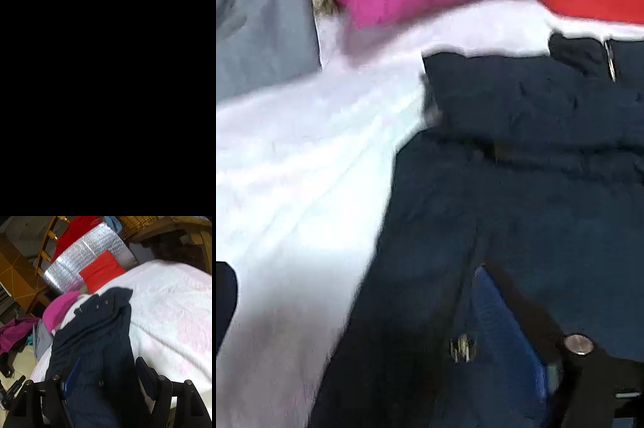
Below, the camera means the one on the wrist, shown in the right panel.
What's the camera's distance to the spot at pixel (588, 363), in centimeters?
Around 7.4 cm
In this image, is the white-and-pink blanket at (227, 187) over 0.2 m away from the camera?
Yes
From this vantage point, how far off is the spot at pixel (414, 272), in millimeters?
Around 263 mm
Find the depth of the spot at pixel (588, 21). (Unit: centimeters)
Around 71.1 cm
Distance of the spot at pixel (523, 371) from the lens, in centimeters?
Around 8.0 cm
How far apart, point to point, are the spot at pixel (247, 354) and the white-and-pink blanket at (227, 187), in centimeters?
Around 20.0 cm
